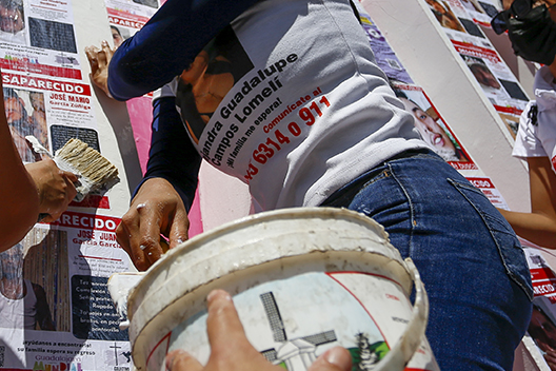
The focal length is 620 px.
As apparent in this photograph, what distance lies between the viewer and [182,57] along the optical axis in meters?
1.02

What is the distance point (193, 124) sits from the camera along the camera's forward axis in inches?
43.4

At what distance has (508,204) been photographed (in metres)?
2.77

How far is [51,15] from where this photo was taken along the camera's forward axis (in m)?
1.75

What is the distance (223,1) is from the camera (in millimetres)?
954

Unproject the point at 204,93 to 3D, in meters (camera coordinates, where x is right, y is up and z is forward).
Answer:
(-0.13, 0.16, 1.05)

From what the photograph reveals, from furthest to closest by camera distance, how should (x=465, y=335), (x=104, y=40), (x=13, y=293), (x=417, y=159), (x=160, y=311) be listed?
1. (x=104, y=40)
2. (x=13, y=293)
3. (x=417, y=159)
4. (x=465, y=335)
5. (x=160, y=311)

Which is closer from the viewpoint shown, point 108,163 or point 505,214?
point 108,163

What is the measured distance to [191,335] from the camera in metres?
0.55

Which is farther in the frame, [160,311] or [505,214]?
[505,214]

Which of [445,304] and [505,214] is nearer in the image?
[445,304]

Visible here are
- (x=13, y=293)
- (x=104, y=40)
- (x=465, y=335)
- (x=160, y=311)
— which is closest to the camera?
(x=160, y=311)

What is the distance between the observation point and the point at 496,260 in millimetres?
848

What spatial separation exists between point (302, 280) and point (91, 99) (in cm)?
126

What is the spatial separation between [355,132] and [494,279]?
0.25 m

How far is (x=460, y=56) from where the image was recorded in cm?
306

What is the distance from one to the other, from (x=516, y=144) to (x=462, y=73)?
3.30 feet

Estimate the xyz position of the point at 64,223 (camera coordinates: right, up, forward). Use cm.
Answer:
(-51, -9, 143)

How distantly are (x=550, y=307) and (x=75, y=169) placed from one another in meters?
1.70

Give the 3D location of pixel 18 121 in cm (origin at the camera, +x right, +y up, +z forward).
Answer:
(-66, 16, 148)

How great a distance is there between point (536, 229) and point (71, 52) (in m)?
1.44

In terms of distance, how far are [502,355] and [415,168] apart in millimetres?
242

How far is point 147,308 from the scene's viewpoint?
584 mm
